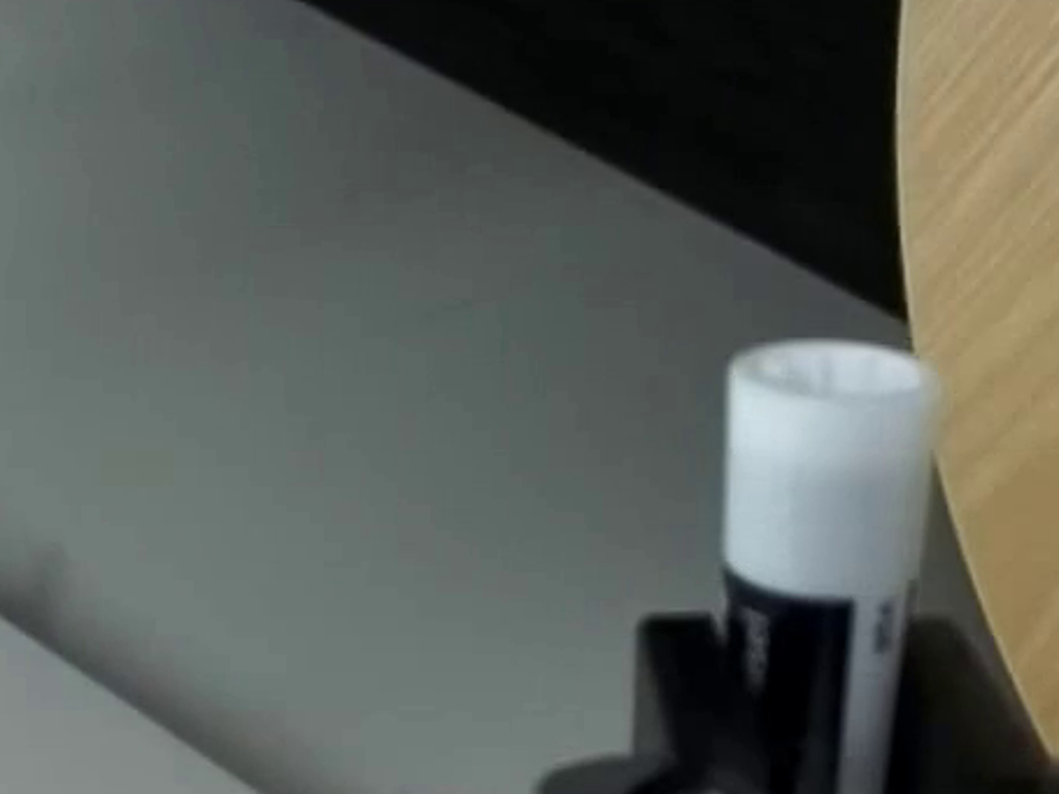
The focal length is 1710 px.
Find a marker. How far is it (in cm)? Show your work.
Pixel: (829, 399)
Opposite edges: (725, 632), (901, 641)
Span in the image = sqrt((901 - 725)^2 + (641 - 632)^2) = 176 px
Actual span ≈ 1.6 cm
Depth = focal length * actual span / span in the image = 1710 * 1.6 / 176 = 15.5 cm
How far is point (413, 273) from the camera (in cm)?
87.6
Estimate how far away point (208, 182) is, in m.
0.88
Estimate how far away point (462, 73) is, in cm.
128.5
